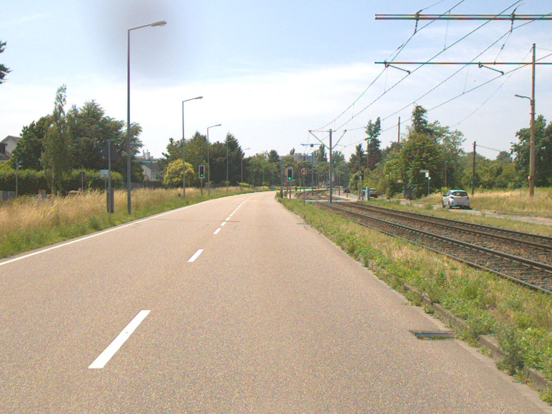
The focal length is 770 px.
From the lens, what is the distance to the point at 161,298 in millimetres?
10545

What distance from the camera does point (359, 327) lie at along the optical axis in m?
8.51

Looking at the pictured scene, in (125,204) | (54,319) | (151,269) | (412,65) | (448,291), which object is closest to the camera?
(54,319)

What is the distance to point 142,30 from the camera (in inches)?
1378

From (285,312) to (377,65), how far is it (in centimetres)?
1900

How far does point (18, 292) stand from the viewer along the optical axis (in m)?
11.2

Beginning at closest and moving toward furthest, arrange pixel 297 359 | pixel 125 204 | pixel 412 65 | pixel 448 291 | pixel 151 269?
1. pixel 297 359
2. pixel 448 291
3. pixel 151 269
4. pixel 412 65
5. pixel 125 204

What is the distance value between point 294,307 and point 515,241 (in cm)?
1710

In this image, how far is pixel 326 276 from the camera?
13.5 m

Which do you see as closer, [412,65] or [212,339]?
[212,339]

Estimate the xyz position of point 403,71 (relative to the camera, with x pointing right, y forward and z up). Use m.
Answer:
(4.52, 27.17, 4.61)

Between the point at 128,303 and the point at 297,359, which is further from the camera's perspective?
the point at 128,303

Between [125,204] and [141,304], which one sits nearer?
[141,304]

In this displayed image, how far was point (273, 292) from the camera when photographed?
11443 mm

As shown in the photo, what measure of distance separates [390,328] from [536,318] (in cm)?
156

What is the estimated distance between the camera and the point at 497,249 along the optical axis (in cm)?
2269

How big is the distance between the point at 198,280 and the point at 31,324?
4248 mm

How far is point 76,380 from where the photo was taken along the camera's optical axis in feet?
20.0

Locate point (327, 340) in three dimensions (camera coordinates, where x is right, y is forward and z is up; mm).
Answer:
(514, 7776, -1273)

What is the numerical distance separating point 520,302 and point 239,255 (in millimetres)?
8955

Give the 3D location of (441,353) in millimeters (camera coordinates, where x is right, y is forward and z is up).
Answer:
(1577, 7336, -1321)

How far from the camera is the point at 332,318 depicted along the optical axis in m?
9.17

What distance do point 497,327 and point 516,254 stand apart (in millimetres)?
14023
